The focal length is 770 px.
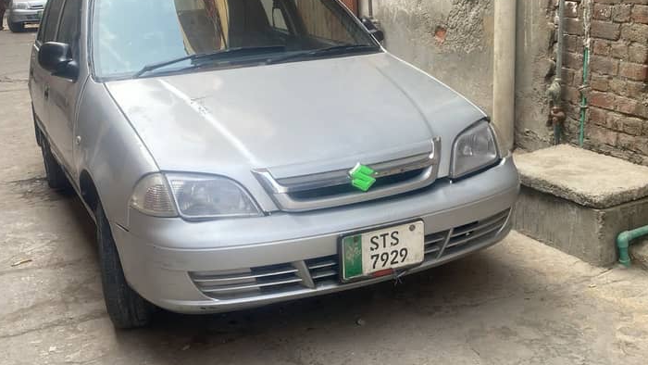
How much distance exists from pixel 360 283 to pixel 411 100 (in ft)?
2.97

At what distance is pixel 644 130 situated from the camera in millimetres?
4112

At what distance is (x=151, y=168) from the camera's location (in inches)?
114

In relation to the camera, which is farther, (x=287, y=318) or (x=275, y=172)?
(x=287, y=318)

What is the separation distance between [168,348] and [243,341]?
0.31 m

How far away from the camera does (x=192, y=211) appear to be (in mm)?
2829

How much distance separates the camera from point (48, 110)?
4.68 m

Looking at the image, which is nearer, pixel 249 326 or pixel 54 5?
pixel 249 326

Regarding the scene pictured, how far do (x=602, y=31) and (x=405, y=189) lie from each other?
201 centimetres

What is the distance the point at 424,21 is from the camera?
19.9ft

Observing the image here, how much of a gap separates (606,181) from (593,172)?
0.16 meters

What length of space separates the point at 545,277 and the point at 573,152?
1034 millimetres

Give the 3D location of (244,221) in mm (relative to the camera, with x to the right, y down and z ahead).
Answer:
(-284, 141, 2802)

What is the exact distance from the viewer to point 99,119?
337 cm

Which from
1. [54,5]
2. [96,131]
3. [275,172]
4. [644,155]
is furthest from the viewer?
[54,5]

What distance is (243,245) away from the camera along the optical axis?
2.76 m

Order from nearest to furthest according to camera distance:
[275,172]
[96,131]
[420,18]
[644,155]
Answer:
[275,172]
[96,131]
[644,155]
[420,18]

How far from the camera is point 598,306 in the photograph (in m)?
3.43

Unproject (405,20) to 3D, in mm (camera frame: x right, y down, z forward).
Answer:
(676, -1332, 6329)

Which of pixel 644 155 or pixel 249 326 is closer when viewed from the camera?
pixel 249 326

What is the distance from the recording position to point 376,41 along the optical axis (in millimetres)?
4219

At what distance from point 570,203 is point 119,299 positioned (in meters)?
2.23

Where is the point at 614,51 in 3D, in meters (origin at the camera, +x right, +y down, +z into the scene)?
(1.62, -0.73, 4.24)
